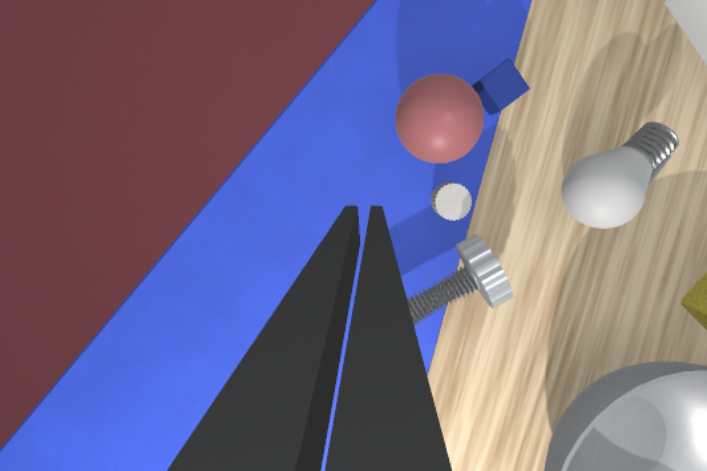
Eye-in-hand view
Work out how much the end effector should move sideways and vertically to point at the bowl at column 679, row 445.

229 mm right, 252 mm down.

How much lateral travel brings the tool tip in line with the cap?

43 mm right.

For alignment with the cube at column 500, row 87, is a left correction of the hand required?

Nope.

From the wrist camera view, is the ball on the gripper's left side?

Nope.

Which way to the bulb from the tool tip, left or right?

Right.

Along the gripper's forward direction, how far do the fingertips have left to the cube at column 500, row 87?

Roughly 154 mm.

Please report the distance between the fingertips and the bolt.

Roughly 150 mm.

